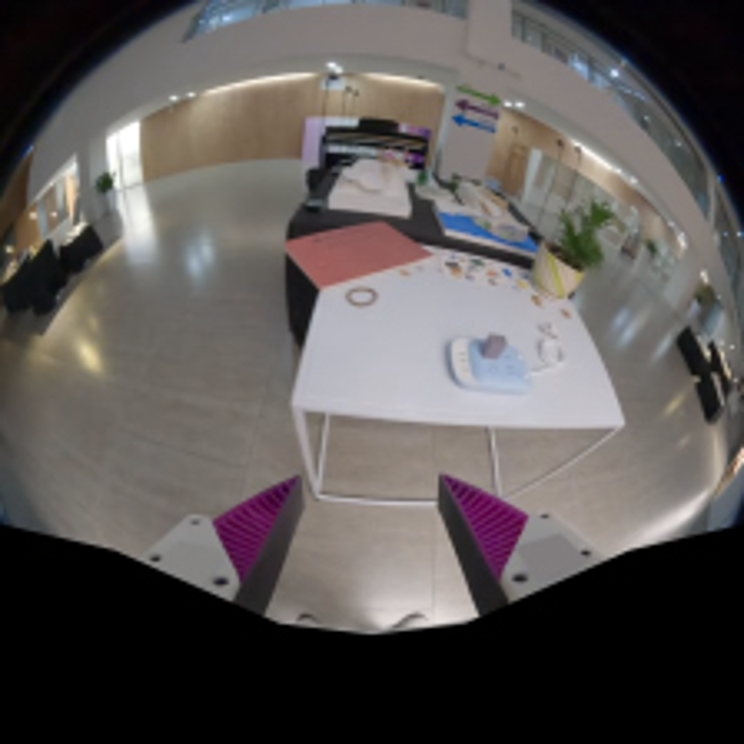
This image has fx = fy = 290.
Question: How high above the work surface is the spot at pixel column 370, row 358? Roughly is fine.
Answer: 0 in.

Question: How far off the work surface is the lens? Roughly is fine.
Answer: 16 in.

